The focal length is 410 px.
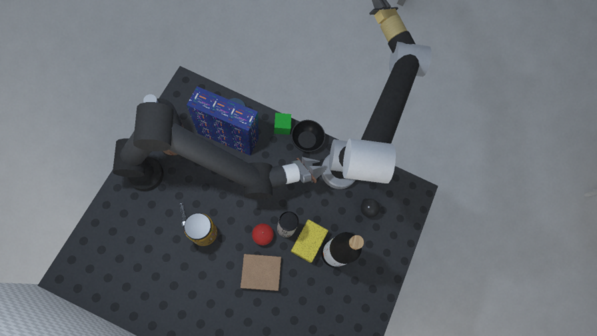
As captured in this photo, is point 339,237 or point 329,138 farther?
point 329,138

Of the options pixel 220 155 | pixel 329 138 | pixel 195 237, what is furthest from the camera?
pixel 329 138

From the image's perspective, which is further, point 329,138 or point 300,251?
point 329,138

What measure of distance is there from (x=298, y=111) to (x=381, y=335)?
1.456 metres

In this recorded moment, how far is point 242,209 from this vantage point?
1.206 meters

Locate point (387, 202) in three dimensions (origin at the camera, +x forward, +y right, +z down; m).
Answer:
(1.252, 0.274, 0.106)

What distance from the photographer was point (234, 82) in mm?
2354

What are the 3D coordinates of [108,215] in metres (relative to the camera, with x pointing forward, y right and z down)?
(1.167, -0.547, 0.135)

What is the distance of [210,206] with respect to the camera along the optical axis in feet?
3.937

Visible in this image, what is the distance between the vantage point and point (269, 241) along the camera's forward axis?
1.149 metres

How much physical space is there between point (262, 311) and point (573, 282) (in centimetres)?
191.3

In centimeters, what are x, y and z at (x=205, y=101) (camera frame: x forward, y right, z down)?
(107.7, -24.7, -17.8)

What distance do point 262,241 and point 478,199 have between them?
158.9 cm

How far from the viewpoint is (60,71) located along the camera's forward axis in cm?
227.9

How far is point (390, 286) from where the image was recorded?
117.8 centimetres

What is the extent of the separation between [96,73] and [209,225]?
5.535ft

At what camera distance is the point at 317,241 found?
45.64 inches

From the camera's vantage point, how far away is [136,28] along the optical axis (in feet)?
7.876

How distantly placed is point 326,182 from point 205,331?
1.776ft

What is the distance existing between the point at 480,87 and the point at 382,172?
1.971m

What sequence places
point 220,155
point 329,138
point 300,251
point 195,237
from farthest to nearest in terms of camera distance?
point 329,138
point 300,251
point 195,237
point 220,155

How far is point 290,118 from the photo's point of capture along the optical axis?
1.251 m
